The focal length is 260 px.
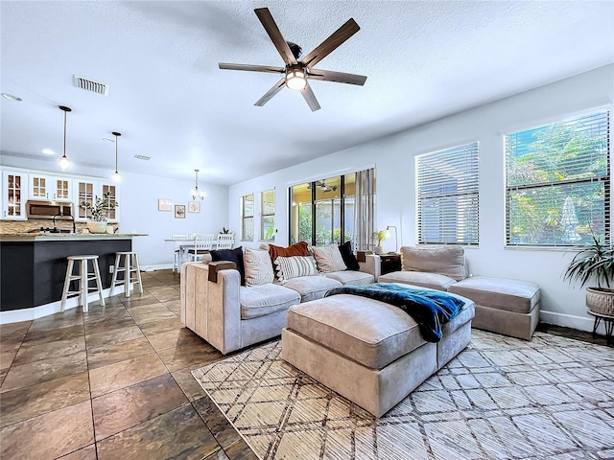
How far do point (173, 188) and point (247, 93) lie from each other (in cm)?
574

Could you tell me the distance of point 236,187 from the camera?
8.70 meters

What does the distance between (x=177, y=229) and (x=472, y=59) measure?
787 cm

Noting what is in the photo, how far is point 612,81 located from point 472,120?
1251mm

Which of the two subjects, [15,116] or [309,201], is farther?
[309,201]

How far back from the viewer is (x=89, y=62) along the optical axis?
8.14 ft

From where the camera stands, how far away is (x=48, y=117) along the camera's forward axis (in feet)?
12.1

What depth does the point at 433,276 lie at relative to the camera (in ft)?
10.8

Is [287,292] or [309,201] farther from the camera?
[309,201]

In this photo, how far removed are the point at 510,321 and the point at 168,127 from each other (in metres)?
5.17

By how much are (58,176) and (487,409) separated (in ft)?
26.6

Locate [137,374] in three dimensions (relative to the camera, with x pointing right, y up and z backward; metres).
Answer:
(-1.28, -1.09, -1.94)

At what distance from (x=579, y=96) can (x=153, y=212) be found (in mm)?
8714

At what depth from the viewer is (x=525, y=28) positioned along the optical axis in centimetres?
214

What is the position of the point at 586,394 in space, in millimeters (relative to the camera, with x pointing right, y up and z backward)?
(1824, -1073, -1677)

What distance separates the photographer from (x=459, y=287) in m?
2.91

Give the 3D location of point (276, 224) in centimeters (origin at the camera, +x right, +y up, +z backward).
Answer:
(-82, 14, -696)

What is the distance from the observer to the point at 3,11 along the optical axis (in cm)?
189

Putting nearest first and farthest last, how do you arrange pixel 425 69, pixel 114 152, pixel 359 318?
pixel 359 318, pixel 425 69, pixel 114 152

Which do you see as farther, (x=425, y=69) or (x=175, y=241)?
(x=175, y=241)

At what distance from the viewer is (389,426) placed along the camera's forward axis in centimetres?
140

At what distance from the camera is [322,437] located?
4.35ft

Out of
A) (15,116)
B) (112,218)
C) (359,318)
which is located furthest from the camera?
(112,218)
